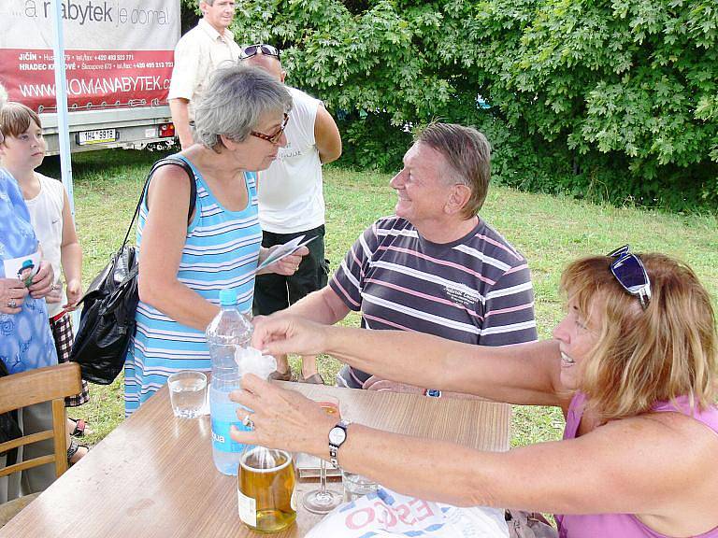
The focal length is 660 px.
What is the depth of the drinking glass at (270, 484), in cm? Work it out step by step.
Opposite edges: (265, 447), (265, 532)
Physical size ~ 17.2 cm
Size in pixels = 532 - 447 = 85 px
Distance from the camera = focal length * physical size / size in pixels = 660 * 17.2 / 85 = 133.6 cm
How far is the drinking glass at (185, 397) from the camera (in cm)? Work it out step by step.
Opposite edges: (187, 370), (187, 418)
Physical size ~ 13.4 cm
Size in pixels = 418 - 370 = 48 px
Distance from the camera = focal length * physical size / size in pixels = 660 * 13.4 / 48 = 184.2 cm
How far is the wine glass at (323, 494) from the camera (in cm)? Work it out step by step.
Opposite edges: (334, 402), (318, 514)
Physical size ~ 25.5 cm
Size in pixels = sqrt((334 - 318)**2 + (514 - 402)**2) = 113 px
Distance from the camera = focal length * physical size / size in pixels = 660 * 25.5 / 113 = 148.9 cm
